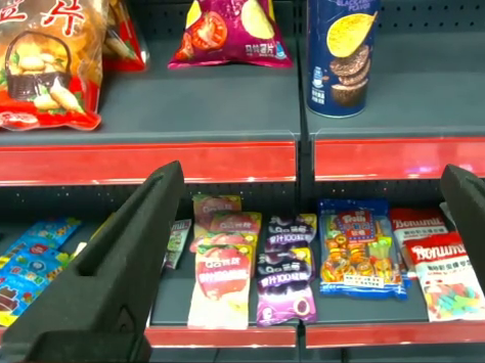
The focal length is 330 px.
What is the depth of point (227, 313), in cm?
61.8
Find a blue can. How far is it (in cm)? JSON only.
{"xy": [341, 18], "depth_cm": 28.6}
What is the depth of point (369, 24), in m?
0.292
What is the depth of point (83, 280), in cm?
7.5
